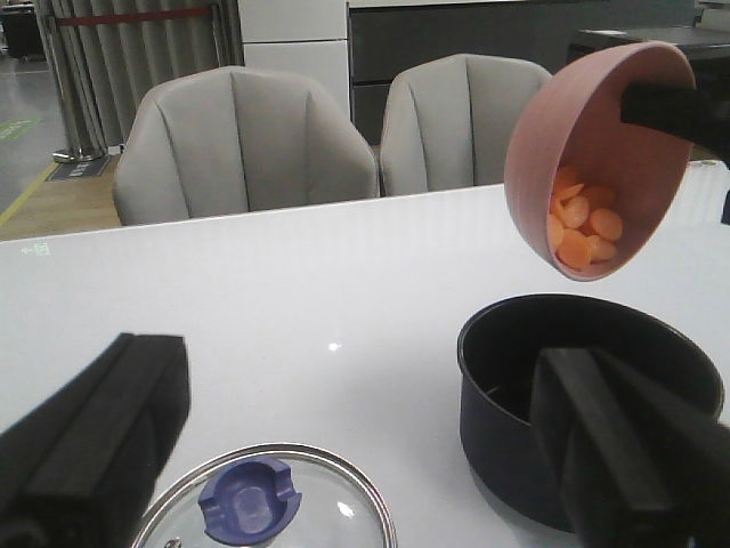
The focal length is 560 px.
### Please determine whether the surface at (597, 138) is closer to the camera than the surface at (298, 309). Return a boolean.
True

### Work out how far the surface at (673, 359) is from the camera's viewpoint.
About 41.7 cm

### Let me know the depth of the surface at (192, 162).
About 107.0 cm

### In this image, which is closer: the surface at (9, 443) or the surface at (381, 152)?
The surface at (9, 443)

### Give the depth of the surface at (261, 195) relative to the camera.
About 114.3 cm

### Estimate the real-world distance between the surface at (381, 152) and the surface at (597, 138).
About 75.6 cm

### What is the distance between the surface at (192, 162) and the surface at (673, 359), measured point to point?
About 89.2 cm

